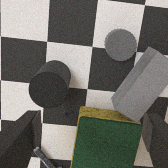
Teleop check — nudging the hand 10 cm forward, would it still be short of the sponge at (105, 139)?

No.

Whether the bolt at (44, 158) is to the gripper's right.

No.

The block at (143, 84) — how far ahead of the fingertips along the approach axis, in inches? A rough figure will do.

3 in.

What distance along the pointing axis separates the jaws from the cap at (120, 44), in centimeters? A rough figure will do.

10 cm.

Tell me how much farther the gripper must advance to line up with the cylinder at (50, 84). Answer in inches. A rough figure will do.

2 in.

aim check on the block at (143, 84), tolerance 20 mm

No.

